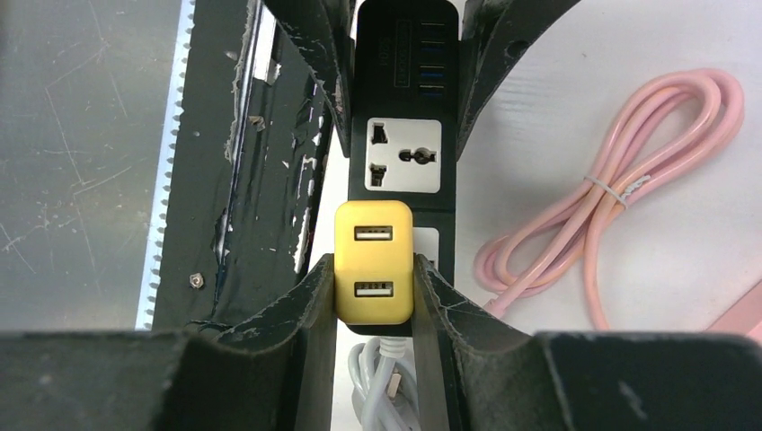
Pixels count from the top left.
Q: Is the socket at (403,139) skinnier than 60 mm? Return JSON.
A: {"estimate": true}
Q: Is the yellow plug narrow enough to fit in the gripper, which opens to 50 mm? Return JSON.
A: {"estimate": true}
Q: The yellow plug remains still. In the picture, must the socket travel down or up to get to it? Return JSON.
A: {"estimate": "down"}
